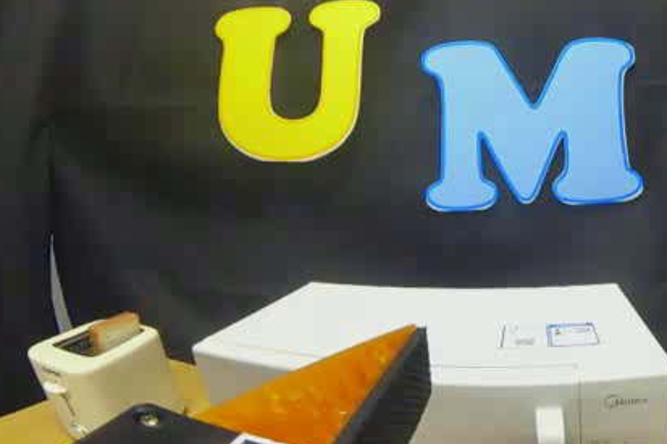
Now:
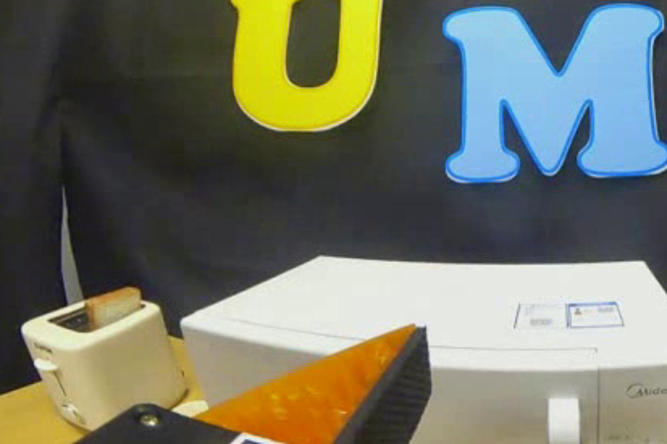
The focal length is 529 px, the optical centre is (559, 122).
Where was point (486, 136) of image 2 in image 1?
[465, 166]
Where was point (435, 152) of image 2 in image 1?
[416, 181]
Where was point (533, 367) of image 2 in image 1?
[519, 382]
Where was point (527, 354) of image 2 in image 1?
[512, 370]
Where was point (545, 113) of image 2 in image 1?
[521, 144]
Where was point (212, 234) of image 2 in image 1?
[201, 260]
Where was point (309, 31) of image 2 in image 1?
[292, 64]
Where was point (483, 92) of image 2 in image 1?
[462, 124]
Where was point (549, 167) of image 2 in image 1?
[526, 195]
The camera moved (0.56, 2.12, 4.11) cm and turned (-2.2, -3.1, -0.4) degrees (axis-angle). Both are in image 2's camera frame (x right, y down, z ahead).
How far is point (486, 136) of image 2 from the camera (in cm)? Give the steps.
Same point in image 1: (465, 166)
Lens distortion: small
Corrected for the turn = (465, 166) rotated by (2.2, 3.1, 0.4) degrees = (494, 145)
Parallax in y = 145 - 136 = 9 px, too small to triangulate
Estimated depth ≈ 78.5 cm
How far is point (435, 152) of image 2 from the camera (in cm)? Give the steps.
Same point in image 1: (416, 181)
Lens distortion: too large to triangulate
Estimated depth ≈ 78.2 cm
